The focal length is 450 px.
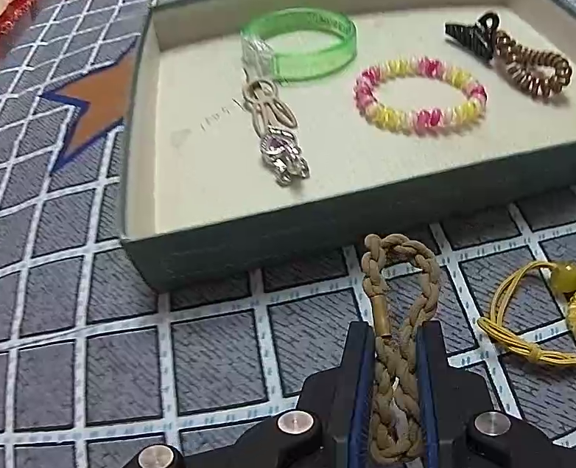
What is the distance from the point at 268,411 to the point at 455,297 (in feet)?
0.271

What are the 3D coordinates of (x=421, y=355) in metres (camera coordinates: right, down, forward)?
(0.031, 0.029, 0.102)

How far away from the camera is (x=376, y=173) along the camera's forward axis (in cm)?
20.5

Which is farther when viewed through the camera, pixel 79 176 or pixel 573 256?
pixel 79 176

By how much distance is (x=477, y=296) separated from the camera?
16.5 centimetres

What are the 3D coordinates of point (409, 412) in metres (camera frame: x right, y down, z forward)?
(0.031, 0.049, 0.113)

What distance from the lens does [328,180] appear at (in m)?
0.205

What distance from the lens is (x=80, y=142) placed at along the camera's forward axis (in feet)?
0.830

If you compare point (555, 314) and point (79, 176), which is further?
point (79, 176)

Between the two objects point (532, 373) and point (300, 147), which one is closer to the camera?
point (532, 373)

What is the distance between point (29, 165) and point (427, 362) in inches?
10.10

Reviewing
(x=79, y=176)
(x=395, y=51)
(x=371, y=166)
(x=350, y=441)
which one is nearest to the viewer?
(x=350, y=441)

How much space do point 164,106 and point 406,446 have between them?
225 mm

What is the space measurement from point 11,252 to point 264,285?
0.465 feet

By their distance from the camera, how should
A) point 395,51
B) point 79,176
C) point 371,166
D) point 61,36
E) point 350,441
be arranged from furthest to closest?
point 61,36 > point 395,51 > point 79,176 > point 371,166 > point 350,441

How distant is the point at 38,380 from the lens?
16.4 centimetres

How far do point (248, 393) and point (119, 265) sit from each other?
84 millimetres

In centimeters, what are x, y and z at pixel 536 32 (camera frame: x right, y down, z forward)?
(18.6, -15.9, 28.9)

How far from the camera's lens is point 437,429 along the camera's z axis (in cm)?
7.8

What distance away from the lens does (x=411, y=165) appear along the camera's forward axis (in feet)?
0.677

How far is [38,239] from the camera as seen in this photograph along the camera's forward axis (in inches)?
8.26

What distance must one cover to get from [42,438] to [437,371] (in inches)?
6.02

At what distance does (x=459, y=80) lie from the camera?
237mm
